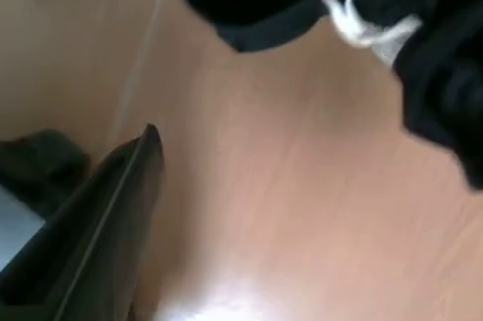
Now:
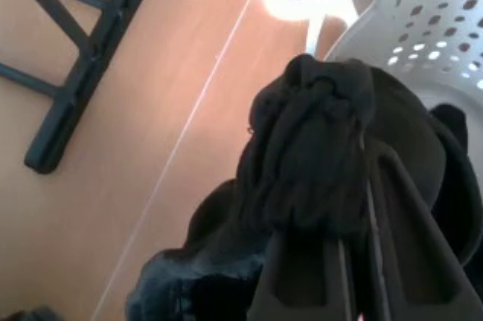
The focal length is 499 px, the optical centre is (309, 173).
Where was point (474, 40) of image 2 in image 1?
out of view
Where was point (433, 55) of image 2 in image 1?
out of view
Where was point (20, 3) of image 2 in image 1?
out of view
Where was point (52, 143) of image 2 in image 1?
out of view
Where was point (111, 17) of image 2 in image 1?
out of view
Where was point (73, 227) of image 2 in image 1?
[75, 48]
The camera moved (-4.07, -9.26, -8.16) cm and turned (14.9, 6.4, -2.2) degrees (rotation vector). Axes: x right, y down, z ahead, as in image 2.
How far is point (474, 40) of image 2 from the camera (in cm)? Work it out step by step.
In image 1: out of view, so can't triangulate
Depth ≈ 66.0 cm
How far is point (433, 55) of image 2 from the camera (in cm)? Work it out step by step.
In image 1: out of view, so can't triangulate
Depth ≈ 71.1 cm
